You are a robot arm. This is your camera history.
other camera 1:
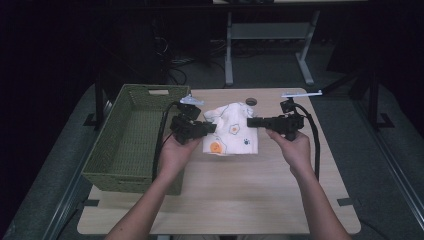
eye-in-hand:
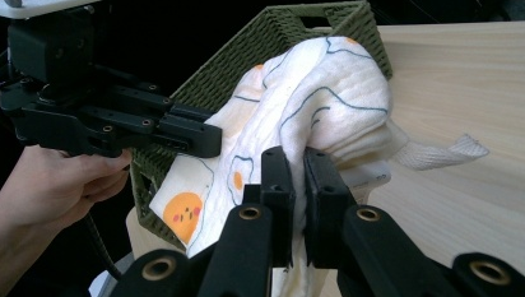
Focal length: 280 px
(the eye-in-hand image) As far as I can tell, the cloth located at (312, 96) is eleven centimetres from the camera.
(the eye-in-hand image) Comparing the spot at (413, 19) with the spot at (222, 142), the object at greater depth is the spot at (413, 19).
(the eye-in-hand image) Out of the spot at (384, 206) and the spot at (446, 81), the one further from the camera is the spot at (446, 81).
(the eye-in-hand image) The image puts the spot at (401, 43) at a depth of forty-four centimetres.
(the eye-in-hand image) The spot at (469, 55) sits thirty-five centimetres from the camera.
